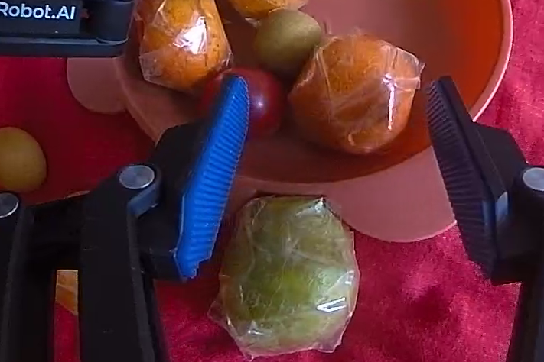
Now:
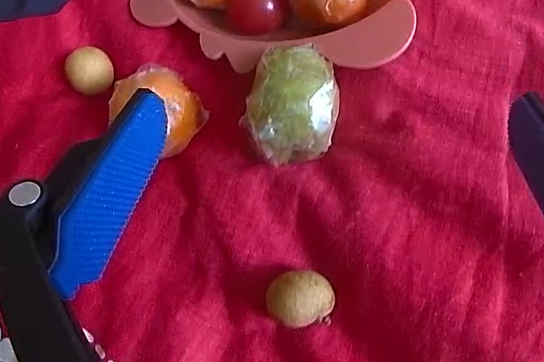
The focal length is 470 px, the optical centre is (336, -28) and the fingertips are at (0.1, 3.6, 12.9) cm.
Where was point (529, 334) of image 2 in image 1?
out of view
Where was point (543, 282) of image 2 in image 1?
out of view
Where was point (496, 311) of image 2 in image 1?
out of view
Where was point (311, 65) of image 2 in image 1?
[320, 242]
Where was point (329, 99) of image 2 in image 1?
[344, 296]
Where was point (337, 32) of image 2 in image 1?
[363, 181]
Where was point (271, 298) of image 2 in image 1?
out of view
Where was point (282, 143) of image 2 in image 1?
[271, 347]
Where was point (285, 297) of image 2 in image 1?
out of view
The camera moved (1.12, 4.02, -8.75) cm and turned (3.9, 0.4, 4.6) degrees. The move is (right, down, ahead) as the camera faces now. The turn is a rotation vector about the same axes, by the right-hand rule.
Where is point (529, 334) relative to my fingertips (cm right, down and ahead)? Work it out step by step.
Same point in image 1: out of view, so can't triangulate
Depth ≈ 11.1 cm
Right of the camera ≈ 6.4 cm
Down from the camera ≈ 12.0 cm
From the fingertips = (right, down, depth) − fingertips = (6.4, 12.0, 11.1) − (0.1, 3.6, 12.9) = (6.3, 8.4, -1.8) cm
Is that point where the fingertips would close? no
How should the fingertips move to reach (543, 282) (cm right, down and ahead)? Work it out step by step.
Same point in image 1: out of view, so can't triangulate
Depth ≈ 12.4 cm
Right of the camera ≈ 7.1 cm
Down from the camera ≈ 10.7 cm
From the fingertips = (right, down, depth) − fingertips = (7.1, 10.7, 12.4) − (0.1, 3.6, 12.9) = (7.0, 7.1, -0.5) cm
Is that point where the fingertips would close? no
